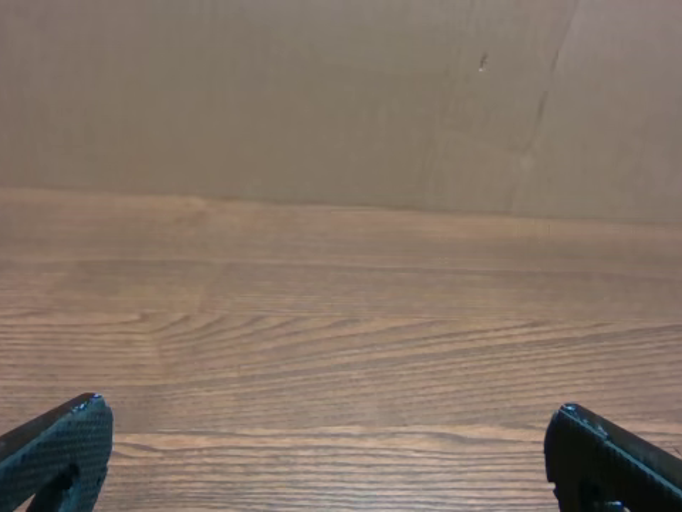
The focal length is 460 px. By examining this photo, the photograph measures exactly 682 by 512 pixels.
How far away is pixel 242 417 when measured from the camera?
0.303m

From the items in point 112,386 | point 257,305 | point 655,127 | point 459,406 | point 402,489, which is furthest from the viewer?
point 655,127

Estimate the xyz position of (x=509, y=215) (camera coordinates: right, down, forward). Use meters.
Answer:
(0.247, -0.059, 0.682)

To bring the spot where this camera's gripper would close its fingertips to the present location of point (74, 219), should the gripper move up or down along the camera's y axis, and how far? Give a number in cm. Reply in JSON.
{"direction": "up", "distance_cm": 7.4}

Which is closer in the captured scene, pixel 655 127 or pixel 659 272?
pixel 659 272

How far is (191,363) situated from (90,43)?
38.8cm

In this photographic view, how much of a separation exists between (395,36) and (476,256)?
10.96 inches

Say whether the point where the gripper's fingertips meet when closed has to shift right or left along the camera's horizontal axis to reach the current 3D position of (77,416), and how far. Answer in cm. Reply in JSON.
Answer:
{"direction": "left", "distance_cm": 4.6}

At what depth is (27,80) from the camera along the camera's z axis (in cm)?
50.6

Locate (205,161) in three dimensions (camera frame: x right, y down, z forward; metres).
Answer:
(-0.171, -0.119, 0.578)

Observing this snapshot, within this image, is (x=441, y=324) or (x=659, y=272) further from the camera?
(x=659, y=272)

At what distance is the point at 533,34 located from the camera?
57.4 centimetres

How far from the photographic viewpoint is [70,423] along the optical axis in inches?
3.15

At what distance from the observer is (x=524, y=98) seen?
23.96 inches

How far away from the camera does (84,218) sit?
0.511 metres

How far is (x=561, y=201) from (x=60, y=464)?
2.383 ft

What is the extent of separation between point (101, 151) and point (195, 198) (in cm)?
12.2

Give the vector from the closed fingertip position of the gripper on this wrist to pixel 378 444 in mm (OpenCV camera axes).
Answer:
(27, 88, 204)

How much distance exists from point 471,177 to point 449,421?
408mm

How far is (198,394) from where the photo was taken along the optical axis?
31.5 centimetres

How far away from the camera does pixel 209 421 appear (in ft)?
0.971

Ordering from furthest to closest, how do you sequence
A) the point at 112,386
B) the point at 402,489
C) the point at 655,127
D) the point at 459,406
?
the point at 655,127
the point at 459,406
the point at 112,386
the point at 402,489

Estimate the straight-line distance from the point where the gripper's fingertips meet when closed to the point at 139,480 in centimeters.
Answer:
21.5

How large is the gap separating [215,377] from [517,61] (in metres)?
0.523

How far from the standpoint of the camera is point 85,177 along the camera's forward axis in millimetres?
564

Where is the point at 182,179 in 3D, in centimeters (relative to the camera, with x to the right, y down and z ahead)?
(-20.2, -9.7, 58.5)

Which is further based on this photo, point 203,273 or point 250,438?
point 203,273
